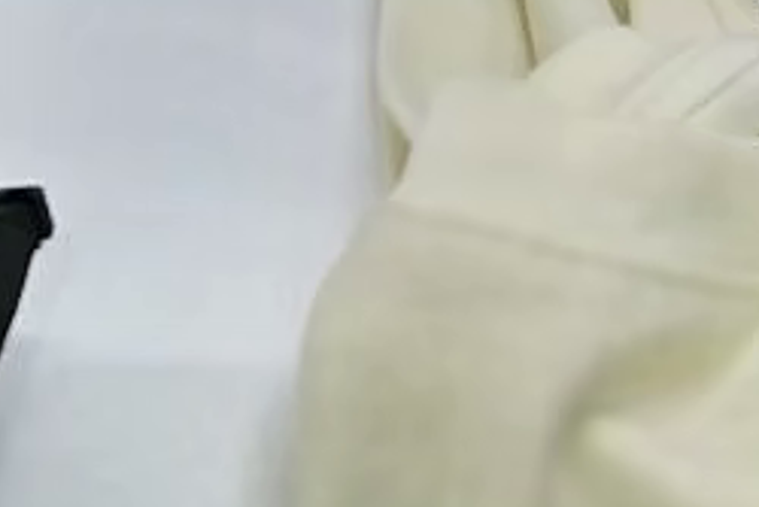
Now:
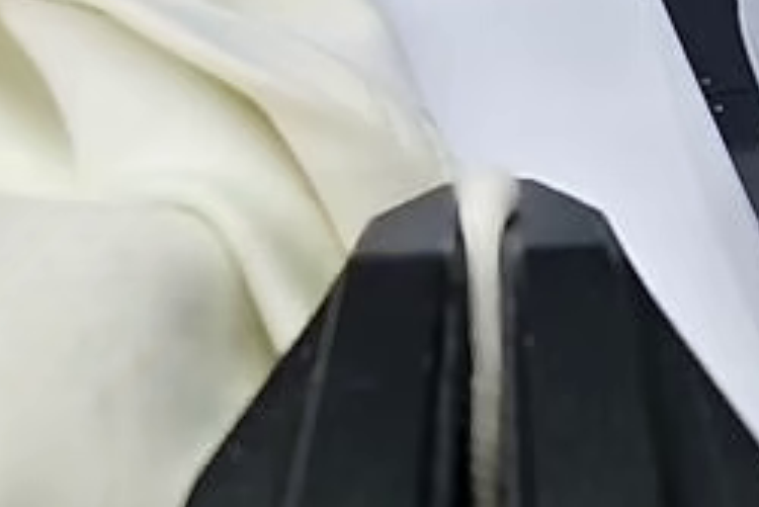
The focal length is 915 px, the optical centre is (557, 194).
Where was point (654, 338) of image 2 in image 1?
on the gripper
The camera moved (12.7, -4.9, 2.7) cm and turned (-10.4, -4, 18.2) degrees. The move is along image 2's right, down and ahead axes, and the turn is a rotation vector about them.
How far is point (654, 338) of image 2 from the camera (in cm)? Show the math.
Match in image 1: it moves with the camera, so can't triangulate
Depth ~ 6.9 cm
